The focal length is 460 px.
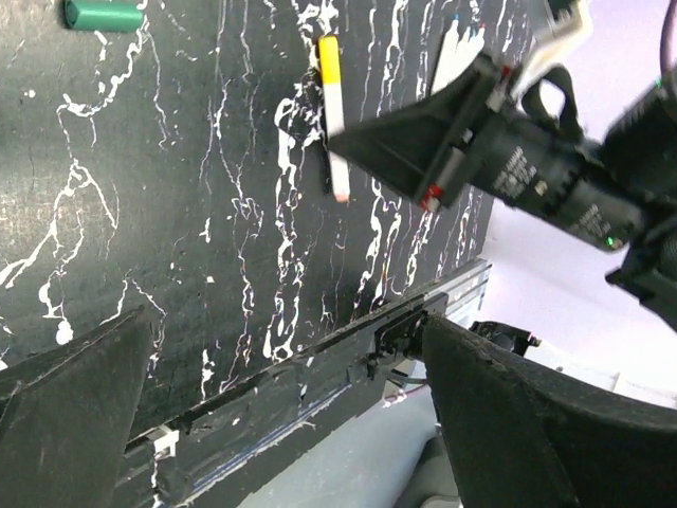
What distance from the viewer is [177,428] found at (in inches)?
12.34

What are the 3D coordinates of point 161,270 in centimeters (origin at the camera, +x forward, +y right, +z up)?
(26.1, -10.5, -1.0)

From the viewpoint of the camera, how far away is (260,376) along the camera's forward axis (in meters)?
0.378

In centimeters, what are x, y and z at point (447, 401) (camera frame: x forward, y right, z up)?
(12.5, 2.9, -3.9)

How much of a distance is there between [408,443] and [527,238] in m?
0.399

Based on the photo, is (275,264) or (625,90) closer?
(275,264)

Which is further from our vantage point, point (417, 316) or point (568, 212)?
point (417, 316)

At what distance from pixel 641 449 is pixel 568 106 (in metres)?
0.291

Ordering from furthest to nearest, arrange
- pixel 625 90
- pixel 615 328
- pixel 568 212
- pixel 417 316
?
pixel 615 328, pixel 625 90, pixel 417 316, pixel 568 212

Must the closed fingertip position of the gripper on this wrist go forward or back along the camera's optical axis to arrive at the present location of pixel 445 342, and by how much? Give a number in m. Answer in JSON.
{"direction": "back", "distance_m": 0.020}

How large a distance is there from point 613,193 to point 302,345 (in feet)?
0.861

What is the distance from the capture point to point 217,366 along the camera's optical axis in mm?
326

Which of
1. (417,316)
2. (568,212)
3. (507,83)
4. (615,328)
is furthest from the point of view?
(615,328)

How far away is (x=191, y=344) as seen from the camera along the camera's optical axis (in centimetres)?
29.9

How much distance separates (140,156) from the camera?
0.753ft

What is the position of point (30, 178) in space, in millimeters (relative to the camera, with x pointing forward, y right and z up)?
(188, -137, 34)

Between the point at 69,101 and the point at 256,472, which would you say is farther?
the point at 256,472

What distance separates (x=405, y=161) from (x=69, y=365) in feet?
0.897

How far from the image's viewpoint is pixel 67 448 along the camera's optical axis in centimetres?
8.7

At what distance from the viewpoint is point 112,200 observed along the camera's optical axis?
0.224 meters

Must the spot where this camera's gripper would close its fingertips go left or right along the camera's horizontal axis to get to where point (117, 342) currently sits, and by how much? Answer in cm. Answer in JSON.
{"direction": "left", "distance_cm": 4.0}

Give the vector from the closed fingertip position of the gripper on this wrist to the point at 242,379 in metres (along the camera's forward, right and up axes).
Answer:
(0.209, -0.059, -0.079)

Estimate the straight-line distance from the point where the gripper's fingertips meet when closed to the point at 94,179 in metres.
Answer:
0.134

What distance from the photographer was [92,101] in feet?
0.662

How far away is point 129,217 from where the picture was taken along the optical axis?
0.769 ft

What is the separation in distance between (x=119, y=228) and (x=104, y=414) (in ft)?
0.490

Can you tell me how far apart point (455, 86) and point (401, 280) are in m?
0.302
